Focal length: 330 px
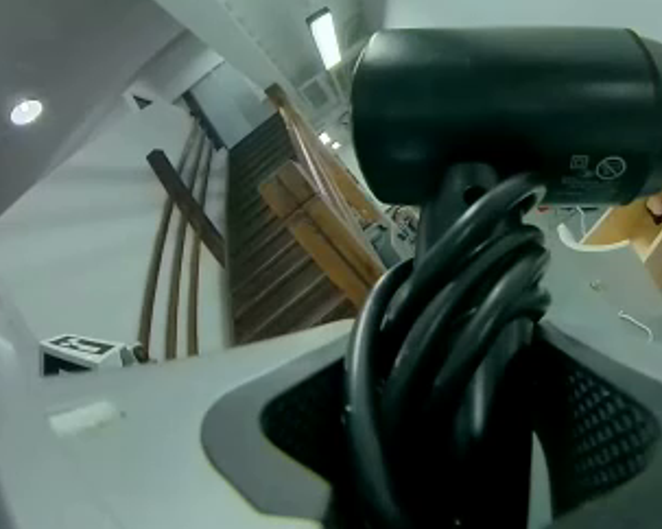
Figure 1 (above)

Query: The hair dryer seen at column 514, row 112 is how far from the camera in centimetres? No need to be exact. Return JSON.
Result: {"estimate_cm": 8}
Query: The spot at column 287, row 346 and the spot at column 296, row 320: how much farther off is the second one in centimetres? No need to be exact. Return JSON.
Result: {"estimate_cm": 255}
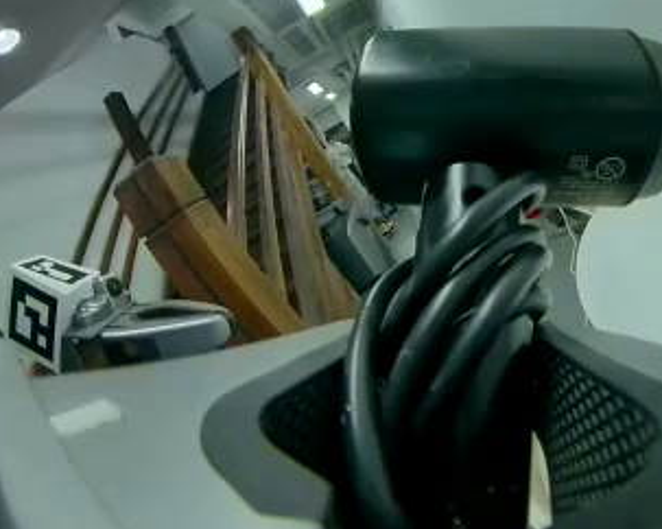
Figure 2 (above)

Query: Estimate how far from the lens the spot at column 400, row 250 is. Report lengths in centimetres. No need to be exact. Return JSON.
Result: {"estimate_cm": 298}
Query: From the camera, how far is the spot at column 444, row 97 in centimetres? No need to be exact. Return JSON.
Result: {"estimate_cm": 9}
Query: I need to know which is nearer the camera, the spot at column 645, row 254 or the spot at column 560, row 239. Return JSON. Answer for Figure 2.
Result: {"estimate": "spot at column 645, row 254"}
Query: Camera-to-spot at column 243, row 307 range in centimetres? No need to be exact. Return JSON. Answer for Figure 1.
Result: {"estimate_cm": 303}
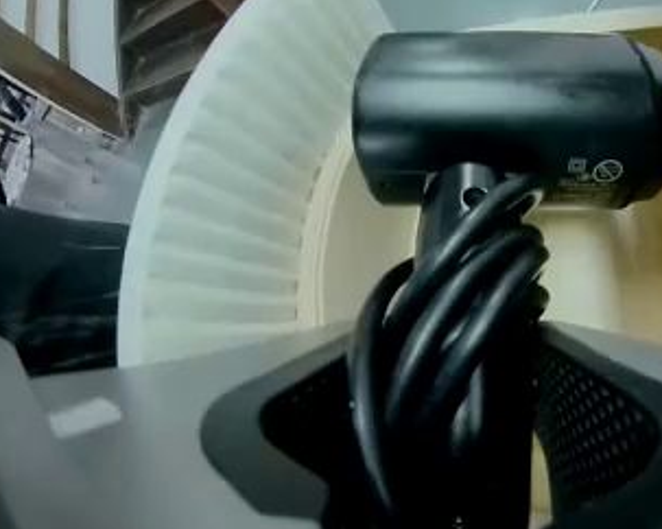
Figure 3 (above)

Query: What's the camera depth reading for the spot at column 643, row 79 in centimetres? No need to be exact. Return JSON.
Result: {"estimate_cm": 6}
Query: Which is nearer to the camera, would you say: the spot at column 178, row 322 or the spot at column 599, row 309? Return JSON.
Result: {"estimate": "spot at column 178, row 322"}
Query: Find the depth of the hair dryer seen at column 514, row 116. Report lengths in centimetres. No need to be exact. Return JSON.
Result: {"estimate_cm": 9}
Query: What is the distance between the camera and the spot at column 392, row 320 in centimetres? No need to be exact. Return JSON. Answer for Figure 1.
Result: {"estimate_cm": 9}
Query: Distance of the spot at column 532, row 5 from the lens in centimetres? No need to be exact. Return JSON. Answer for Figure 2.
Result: {"estimate_cm": 70}
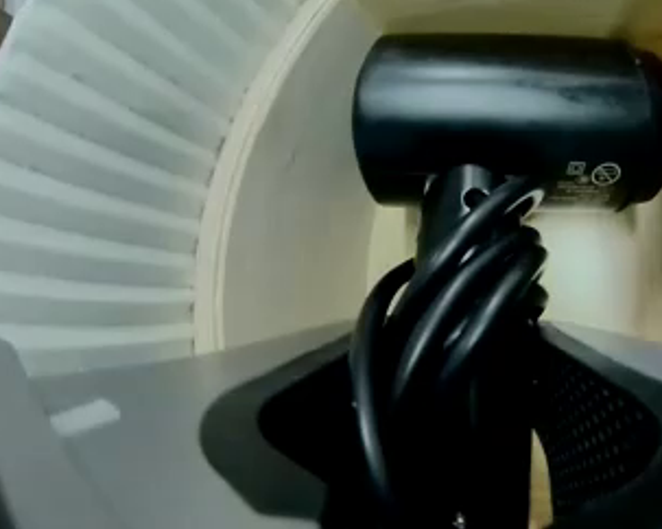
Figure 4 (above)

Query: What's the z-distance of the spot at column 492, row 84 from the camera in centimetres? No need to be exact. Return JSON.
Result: {"estimate_cm": 9}
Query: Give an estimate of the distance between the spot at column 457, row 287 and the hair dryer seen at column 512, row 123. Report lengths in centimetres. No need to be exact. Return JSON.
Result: {"estimate_cm": 6}
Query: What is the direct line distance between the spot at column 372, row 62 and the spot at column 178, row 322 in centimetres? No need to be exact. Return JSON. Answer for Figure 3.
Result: {"estimate_cm": 11}
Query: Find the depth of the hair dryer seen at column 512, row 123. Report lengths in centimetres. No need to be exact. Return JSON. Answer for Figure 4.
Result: {"estimate_cm": 9}
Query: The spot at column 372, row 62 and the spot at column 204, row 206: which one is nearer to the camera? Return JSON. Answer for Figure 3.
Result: {"estimate": "spot at column 372, row 62"}
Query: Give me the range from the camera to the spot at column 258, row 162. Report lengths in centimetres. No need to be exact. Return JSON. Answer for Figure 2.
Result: {"estimate_cm": 173}
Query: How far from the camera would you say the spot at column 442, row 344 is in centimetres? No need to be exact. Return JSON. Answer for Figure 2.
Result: {"estimate_cm": 9}
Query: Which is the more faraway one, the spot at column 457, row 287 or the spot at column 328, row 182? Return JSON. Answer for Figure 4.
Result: {"estimate": "spot at column 328, row 182"}
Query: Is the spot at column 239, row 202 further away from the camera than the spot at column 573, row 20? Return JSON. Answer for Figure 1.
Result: {"estimate": true}
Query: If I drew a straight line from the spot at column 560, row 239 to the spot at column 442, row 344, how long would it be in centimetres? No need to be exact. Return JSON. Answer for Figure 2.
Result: {"estimate_cm": 182}
